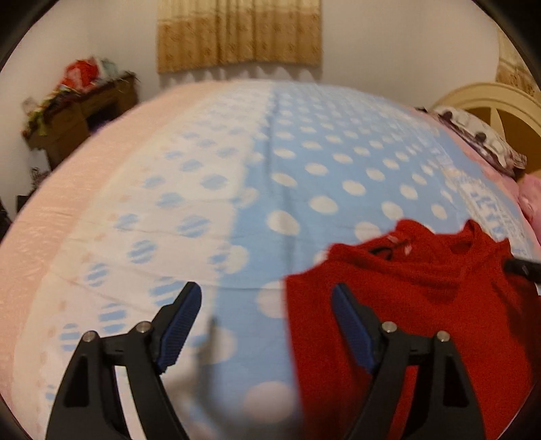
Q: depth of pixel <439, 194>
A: 23.6 cm
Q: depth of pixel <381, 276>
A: 13.4 cm
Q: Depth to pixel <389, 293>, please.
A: 12.3 cm
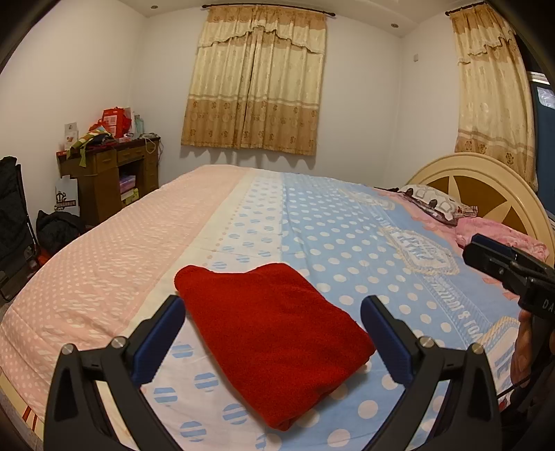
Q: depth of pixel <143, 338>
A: 6.3 cm
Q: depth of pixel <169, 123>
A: 207.1 cm
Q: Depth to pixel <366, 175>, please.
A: 229.4 cm
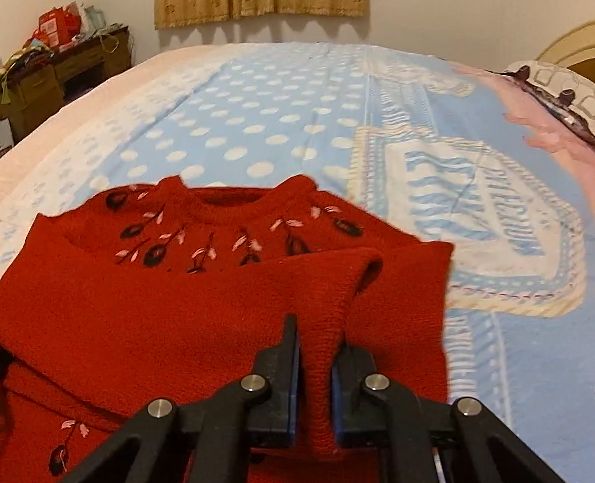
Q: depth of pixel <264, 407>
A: 6.8 cm
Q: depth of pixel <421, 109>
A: 48.6 cm
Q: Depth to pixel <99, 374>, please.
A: 14.1 cm
